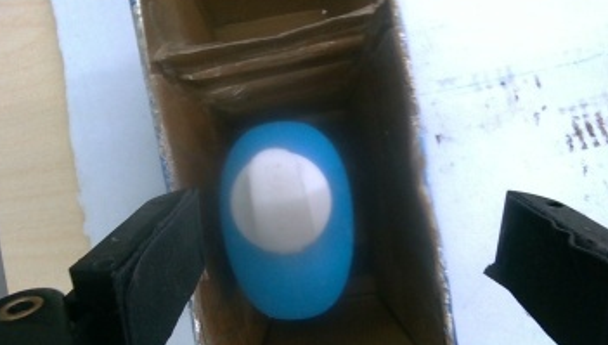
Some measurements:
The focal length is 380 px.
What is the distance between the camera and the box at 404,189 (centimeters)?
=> 17.0
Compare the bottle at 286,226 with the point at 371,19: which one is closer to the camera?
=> bottle at 286,226
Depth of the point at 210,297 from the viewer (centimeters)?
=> 16.1
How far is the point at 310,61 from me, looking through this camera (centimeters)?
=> 20.0
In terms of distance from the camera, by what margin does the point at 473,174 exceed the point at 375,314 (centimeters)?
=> 6.9
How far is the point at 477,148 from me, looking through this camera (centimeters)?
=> 32.0
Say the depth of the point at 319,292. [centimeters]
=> 15.0
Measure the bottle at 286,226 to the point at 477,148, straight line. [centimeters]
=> 24.4
